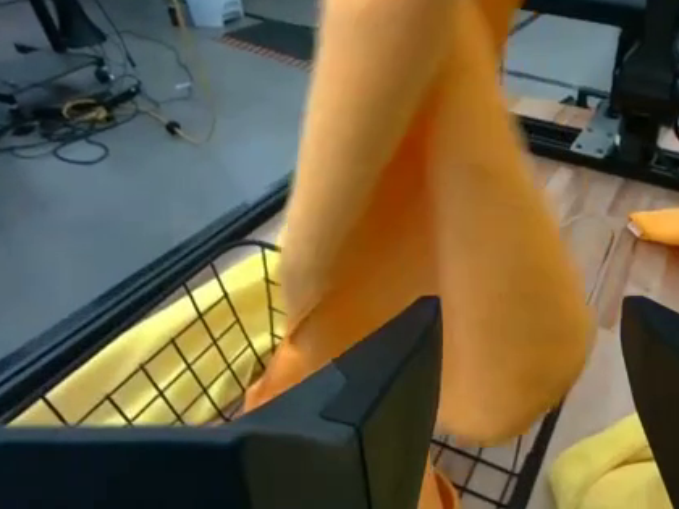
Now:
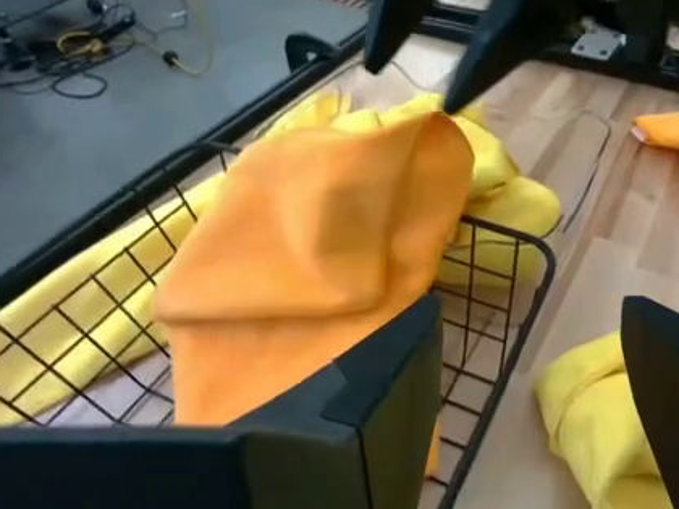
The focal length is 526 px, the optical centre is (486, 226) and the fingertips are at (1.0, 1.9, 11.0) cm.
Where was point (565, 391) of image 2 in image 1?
[578, 481]
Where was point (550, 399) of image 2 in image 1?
[565, 489]
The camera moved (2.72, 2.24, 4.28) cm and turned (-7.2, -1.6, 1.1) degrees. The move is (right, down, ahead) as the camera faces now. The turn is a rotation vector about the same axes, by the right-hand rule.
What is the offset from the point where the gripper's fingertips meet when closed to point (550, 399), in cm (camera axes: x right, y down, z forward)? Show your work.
Same point in image 1: (565, 489)
Lens distortion: small
Corrected for the turn = (565, 489) rotated by (7.2, 1.6, -1.1) degrees = (580, 410)
Disparity in x = 580 − 550 = 30 px
Pixels from centre = 580 − 486 = 94 px
Depth = (focal length × move right − pixels from centre × move ahead) / disparity = (526 × 2.72 − 94 × 4.28) / 30 = (1430.72 − 402.32) / 30 = 1028.4 / 30 = 34.3 cm
Right of the camera = (x − centre x) × depth / focal length = (550 − 486) × 34.3 / 526 = 4.2 cm
Down from the camera = (y − centre y) × depth / focal length = (399 − 226) × 34.3 / 526 = 11.3 cm
Offset = (right, down, depth) − fingertips = (4.2, 11.3, 34.3) − (1.0, 1.9, 11.0) = (3.2, 9.4, 23.3) cm
Between the fingers? no
